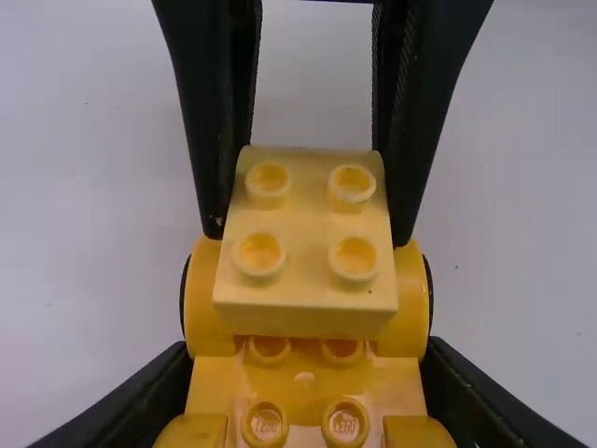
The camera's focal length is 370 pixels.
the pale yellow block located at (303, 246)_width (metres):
0.03
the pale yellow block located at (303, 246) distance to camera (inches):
3
